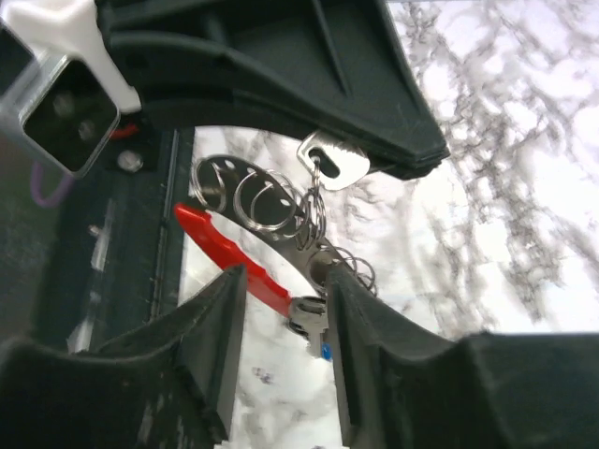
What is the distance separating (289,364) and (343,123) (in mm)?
298

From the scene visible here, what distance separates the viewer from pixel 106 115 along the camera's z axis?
0.167m

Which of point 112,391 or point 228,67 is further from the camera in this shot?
point 228,67

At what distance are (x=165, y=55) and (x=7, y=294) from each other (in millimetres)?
412

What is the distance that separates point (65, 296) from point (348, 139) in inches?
15.68

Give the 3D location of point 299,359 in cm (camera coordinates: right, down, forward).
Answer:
(-0.3, 13.4, 37.0)

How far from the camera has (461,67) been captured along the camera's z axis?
0.555 metres

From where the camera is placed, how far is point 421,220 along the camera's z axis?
0.439 metres

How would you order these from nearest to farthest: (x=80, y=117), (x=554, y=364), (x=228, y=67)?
(x=554, y=364), (x=228, y=67), (x=80, y=117)

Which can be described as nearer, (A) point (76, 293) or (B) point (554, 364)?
(B) point (554, 364)

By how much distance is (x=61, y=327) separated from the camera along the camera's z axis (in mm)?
384

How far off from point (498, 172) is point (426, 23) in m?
0.300

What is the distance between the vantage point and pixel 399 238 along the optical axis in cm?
42.9

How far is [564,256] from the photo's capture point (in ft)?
1.368

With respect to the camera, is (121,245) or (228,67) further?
(121,245)

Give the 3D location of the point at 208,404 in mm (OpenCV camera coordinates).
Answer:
(-22, 41, 84)

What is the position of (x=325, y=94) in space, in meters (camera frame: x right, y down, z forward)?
(0.008, -0.048, 0.131)

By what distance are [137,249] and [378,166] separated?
0.367 m

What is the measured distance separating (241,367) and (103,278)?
0.188m

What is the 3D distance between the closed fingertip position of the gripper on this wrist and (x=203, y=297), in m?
0.048

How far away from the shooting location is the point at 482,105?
0.520 m

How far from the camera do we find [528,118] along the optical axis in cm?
50.9

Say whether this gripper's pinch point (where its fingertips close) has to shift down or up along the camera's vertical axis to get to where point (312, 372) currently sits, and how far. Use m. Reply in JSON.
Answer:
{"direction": "down", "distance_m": 0.126}

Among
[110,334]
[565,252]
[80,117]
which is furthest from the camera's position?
[565,252]

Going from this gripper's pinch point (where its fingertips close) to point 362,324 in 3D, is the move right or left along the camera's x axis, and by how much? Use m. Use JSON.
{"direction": "right", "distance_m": 0.020}

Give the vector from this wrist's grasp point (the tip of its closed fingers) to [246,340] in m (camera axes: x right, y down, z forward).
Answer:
(-0.052, 0.098, 0.231)

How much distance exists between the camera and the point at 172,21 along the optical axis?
0.129 metres
